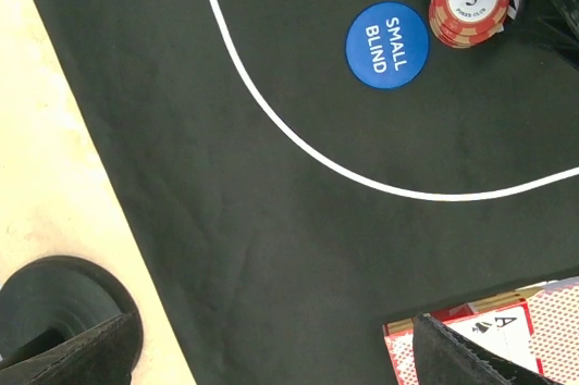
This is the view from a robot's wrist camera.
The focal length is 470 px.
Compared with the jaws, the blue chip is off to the right.
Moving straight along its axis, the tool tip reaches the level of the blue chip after 19.1 centimetres.
